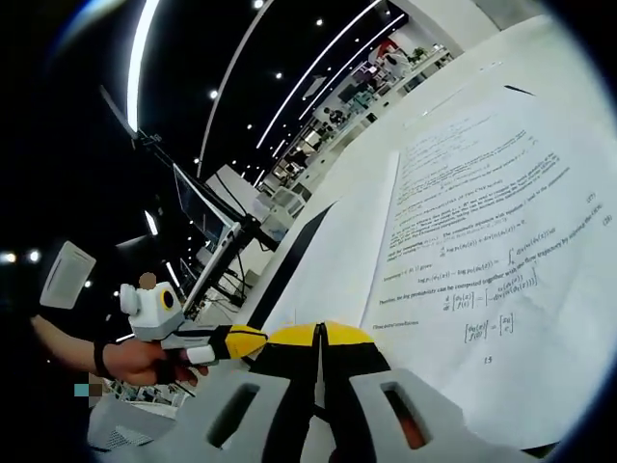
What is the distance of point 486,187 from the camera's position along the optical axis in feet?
0.296

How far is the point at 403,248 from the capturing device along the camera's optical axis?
13.1cm

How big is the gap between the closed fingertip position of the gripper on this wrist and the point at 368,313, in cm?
3.3

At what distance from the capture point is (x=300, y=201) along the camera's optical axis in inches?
125.31

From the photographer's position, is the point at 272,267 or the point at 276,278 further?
the point at 272,267

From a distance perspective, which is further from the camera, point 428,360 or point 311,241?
point 311,241

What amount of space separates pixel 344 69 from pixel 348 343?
6.967 metres

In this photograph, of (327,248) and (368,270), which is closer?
(368,270)

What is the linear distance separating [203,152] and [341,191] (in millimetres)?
3997

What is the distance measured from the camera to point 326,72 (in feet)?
15.625

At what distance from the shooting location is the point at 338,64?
14.986 ft

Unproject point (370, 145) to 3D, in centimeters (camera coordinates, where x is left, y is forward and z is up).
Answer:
(-15.5, 53.1, 26.2)

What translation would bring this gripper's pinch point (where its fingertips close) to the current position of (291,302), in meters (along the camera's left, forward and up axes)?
(0.034, 0.111, -0.018)

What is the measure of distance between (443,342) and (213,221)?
57.1cm

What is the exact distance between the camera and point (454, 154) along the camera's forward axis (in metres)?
0.140

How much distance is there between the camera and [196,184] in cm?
44.4

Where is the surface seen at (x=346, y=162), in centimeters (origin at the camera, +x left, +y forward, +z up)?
(-10.1, 65.2, 24.9)

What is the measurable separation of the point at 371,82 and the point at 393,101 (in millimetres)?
2214

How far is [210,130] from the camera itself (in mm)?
3012

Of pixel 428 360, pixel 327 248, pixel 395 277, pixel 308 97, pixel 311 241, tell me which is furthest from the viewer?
pixel 308 97

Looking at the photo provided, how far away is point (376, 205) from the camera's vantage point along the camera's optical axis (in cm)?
21.7

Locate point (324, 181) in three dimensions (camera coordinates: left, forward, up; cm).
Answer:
(-3.0, 75.7, 20.7)

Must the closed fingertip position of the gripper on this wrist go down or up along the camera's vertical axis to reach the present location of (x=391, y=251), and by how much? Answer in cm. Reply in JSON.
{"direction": "up", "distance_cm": 5.1}

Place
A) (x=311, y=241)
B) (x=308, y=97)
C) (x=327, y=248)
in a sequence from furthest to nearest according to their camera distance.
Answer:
(x=308, y=97) > (x=311, y=241) > (x=327, y=248)

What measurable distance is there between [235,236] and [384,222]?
15.27 inches

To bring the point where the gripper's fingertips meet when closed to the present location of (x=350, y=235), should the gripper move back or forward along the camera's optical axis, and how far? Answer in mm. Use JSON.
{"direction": "forward", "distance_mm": 98}

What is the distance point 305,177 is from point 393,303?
295.5cm
